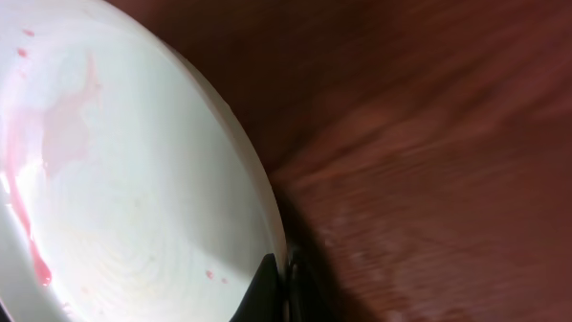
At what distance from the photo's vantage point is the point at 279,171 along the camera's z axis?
0.225 metres

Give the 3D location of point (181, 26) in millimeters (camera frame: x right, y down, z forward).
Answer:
(-81, -104, 236)

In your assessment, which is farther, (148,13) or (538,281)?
(148,13)

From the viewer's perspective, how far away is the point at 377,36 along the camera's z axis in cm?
21.3

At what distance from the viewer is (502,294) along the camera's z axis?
20.4cm

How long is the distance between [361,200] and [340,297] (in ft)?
0.232

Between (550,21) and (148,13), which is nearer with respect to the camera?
(550,21)

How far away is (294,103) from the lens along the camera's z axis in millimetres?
223

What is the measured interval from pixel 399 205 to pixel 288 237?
80mm

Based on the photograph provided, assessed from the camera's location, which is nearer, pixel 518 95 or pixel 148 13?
pixel 518 95

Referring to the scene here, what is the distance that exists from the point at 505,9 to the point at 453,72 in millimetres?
49

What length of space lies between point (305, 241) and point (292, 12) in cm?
16.4

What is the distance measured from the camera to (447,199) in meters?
0.209

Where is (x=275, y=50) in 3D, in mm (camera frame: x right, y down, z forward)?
(-8, -80, 225)

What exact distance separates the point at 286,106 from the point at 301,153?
0.035 m

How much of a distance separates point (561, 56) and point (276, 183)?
19.8 centimetres

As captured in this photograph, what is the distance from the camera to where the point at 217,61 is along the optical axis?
0.231 m

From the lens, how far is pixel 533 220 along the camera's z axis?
20.1 cm

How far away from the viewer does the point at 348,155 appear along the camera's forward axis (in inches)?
8.57

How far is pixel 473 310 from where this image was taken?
0.680ft

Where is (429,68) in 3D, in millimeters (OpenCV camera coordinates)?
(95, -61, 208)
